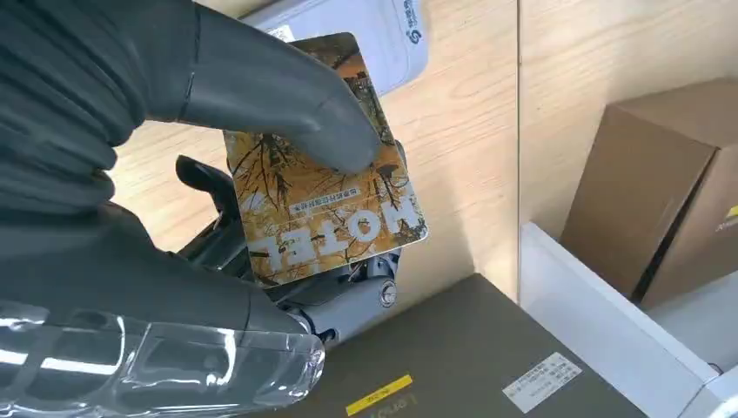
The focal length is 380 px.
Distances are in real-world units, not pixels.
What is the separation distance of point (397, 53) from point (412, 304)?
0.33m

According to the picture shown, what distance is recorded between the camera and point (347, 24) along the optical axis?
0.814ft

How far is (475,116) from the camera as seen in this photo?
0.36m

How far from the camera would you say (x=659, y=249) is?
41.0cm

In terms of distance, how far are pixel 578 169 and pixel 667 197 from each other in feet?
0.35

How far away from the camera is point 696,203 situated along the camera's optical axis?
0.36m

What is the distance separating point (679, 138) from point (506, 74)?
0.583ft

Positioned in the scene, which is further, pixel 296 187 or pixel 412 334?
pixel 412 334

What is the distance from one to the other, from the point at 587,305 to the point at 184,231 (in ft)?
1.39

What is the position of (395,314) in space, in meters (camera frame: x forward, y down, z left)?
(0.475, 0.130, -0.033)

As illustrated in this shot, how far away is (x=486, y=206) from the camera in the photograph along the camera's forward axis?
443 mm

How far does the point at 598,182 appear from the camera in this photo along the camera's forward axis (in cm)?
45.3

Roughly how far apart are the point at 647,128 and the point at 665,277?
6.94 inches

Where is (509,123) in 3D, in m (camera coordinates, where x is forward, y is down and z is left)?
(0.380, -0.090, -0.141)

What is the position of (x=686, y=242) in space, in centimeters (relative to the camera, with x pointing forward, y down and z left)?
(39.9, 3.3, -33.9)

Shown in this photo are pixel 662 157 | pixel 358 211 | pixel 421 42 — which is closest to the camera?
pixel 358 211

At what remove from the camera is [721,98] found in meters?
0.41

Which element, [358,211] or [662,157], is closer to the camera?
[358,211]

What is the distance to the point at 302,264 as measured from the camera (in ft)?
0.38

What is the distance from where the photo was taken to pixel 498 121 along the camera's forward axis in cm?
37.1

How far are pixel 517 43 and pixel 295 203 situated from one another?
0.967 feet

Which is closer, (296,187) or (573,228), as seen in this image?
(296,187)

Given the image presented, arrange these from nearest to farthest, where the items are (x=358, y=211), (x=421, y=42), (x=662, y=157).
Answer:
(x=358, y=211), (x=421, y=42), (x=662, y=157)
